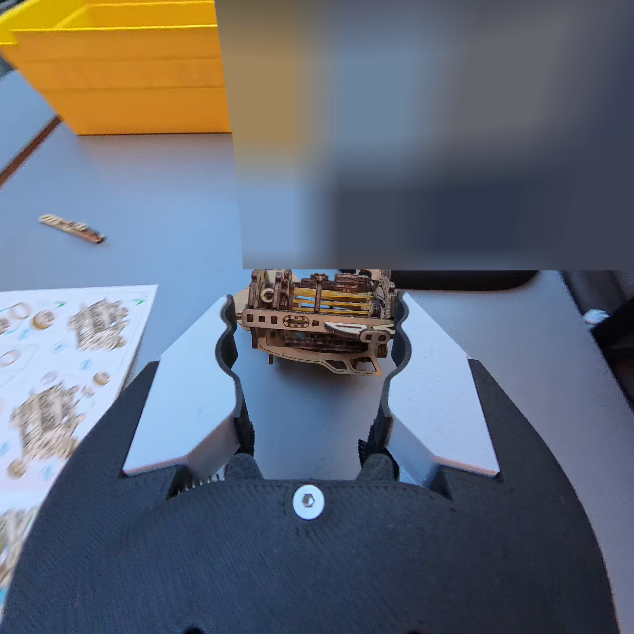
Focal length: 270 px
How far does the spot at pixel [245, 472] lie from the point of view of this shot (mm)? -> Approximately 58 millimetres.
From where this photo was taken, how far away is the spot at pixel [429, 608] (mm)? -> Approximately 39 millimetres.
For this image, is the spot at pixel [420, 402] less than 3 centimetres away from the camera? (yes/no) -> No.
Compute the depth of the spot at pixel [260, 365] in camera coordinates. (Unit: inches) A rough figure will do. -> Approximately 8 inches.
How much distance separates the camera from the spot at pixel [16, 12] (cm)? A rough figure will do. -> Approximately 29 centimetres.
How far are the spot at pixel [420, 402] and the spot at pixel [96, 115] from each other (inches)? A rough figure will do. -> Approximately 19 inches.
